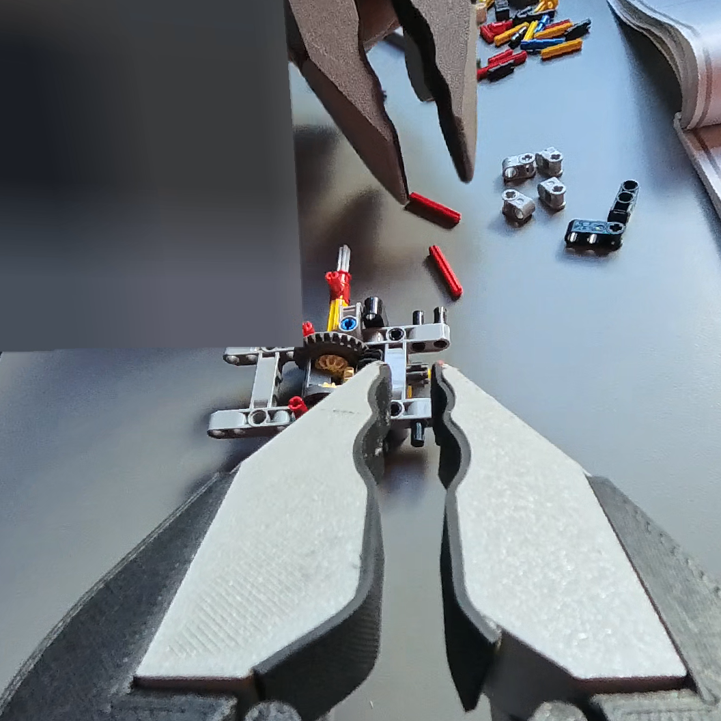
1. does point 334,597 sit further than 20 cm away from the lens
no
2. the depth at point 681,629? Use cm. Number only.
6.2
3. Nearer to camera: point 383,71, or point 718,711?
point 718,711
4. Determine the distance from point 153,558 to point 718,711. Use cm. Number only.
7.4
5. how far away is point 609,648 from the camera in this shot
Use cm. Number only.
6.1
